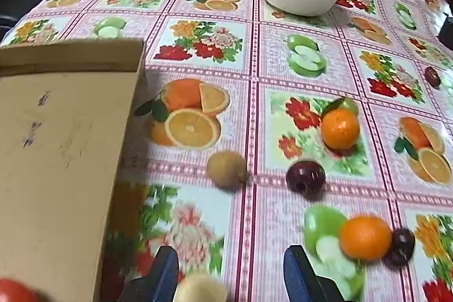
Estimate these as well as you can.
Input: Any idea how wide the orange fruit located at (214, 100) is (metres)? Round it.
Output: 0.03 metres
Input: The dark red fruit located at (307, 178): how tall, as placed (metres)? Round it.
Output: 0.02 metres
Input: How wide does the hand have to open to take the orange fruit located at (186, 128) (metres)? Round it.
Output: 0.05 metres
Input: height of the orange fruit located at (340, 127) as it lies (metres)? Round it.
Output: 0.03 metres
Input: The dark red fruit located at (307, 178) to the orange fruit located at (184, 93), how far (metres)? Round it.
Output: 0.14 metres
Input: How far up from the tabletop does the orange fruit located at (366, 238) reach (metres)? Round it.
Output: 0.03 metres
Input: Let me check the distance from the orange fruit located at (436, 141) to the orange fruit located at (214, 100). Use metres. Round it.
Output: 0.25 metres
